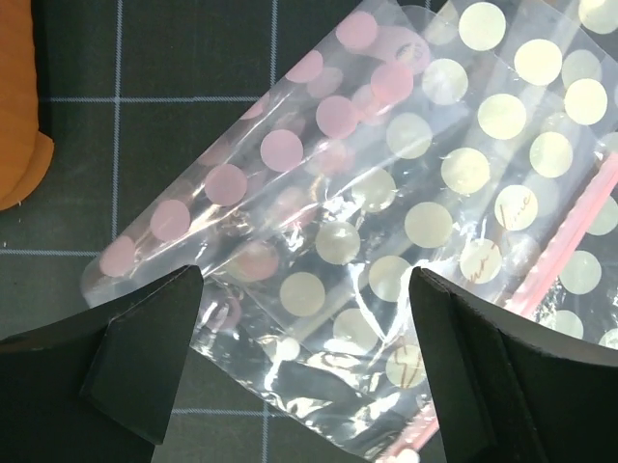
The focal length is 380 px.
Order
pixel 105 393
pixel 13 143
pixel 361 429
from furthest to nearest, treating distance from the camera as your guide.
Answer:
pixel 361 429
pixel 13 143
pixel 105 393

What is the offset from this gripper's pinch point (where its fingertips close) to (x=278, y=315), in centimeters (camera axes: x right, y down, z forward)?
(-1.8, 3.7, 9.8)

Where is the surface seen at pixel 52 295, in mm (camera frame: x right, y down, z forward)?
(-179, 45, 260)

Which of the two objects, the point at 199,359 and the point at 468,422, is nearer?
the point at 468,422

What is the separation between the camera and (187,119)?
0.256 metres

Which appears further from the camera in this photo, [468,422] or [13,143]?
[13,143]

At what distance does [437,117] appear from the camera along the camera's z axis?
0.779 feet

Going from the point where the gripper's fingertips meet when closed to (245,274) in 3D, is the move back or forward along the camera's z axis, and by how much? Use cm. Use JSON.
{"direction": "forward", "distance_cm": 9.0}

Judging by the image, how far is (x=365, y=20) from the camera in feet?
0.782

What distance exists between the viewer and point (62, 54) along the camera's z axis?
25.8 centimetres

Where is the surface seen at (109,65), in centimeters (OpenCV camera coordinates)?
(-13.8, -11.4, 25.7)

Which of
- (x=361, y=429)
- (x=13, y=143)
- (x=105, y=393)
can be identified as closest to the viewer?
(x=105, y=393)

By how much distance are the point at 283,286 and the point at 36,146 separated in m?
0.181

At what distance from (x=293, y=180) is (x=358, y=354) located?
11.9cm

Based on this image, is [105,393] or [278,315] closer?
[105,393]

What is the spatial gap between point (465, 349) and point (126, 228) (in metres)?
0.235

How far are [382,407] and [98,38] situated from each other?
317 mm

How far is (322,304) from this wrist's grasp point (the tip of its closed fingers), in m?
0.100

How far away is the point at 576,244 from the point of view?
0.806 ft

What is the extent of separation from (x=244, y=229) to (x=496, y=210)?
16.1 centimetres

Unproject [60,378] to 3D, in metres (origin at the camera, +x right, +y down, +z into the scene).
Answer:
(-0.043, 0.025, 0.064)

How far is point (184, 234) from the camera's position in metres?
0.232

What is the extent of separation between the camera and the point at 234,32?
10.02 inches

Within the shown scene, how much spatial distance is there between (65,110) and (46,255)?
3.98 inches

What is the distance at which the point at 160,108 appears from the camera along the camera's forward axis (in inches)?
10.10

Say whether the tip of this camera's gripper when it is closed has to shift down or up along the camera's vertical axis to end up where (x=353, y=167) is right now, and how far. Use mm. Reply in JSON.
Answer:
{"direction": "up", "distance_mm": 58}

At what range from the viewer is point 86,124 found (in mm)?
258
